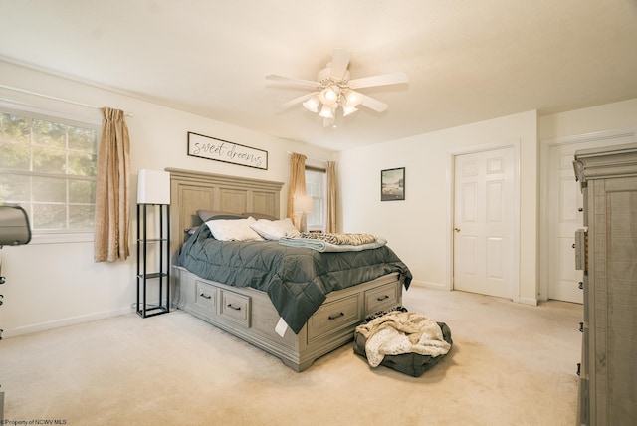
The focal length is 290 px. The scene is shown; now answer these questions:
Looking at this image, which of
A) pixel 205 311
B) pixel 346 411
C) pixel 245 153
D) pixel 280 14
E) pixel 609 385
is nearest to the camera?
pixel 609 385

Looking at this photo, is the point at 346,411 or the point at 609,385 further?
the point at 346,411

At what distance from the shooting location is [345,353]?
220cm

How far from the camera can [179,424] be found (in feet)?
4.71

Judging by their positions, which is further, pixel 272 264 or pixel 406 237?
pixel 406 237

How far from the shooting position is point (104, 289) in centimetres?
298

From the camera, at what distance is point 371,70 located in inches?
99.8

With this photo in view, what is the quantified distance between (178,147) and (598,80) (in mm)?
4546

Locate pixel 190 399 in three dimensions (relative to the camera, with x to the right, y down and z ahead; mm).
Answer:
(-734, 1070, 1637)

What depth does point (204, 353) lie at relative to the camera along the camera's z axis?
2191 millimetres

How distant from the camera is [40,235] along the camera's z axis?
2.62m

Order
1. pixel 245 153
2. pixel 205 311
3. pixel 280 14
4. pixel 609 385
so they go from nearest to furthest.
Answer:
pixel 609 385
pixel 280 14
pixel 205 311
pixel 245 153

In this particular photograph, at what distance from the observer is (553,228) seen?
3.74 metres

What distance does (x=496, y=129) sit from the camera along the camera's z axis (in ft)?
12.5

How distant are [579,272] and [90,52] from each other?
5.69m

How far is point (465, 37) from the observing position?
2.11m

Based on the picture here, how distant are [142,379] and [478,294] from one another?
4069 mm

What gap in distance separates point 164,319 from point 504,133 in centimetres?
461

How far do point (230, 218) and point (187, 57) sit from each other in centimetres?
176

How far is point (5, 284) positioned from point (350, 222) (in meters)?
4.55

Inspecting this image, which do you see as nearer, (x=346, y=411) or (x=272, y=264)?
(x=346, y=411)

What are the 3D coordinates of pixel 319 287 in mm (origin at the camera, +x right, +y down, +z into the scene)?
(11, 524, 2018)

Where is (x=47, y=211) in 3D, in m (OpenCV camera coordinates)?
(-2.58, -0.01, 2.72)
